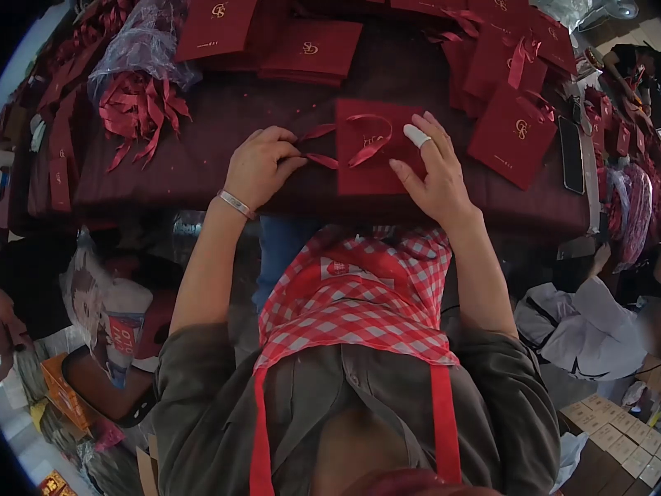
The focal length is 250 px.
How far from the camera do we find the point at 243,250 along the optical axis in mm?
1277

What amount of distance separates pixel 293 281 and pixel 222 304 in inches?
6.21

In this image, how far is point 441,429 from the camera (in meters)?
0.148

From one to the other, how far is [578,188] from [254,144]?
60.2 centimetres

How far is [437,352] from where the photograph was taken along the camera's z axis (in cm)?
22.2

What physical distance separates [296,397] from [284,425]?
0.028 metres

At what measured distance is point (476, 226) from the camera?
0.288 metres

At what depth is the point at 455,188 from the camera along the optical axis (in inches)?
10.71

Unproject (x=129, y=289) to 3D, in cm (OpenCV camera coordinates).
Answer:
(-52.8, 10.3, 50.2)

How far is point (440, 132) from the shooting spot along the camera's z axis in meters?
0.279

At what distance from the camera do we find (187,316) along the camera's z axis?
0.284m

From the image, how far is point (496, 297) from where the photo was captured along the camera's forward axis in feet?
0.928

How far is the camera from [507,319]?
282mm

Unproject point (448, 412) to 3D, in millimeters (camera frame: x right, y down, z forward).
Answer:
(95, 136, 160)

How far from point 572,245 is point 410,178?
0.798 meters

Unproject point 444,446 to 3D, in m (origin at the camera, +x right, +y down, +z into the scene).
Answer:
(0.084, 0.153, 0.135)

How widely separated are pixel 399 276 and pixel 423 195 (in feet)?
0.764

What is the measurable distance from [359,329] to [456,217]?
0.593ft
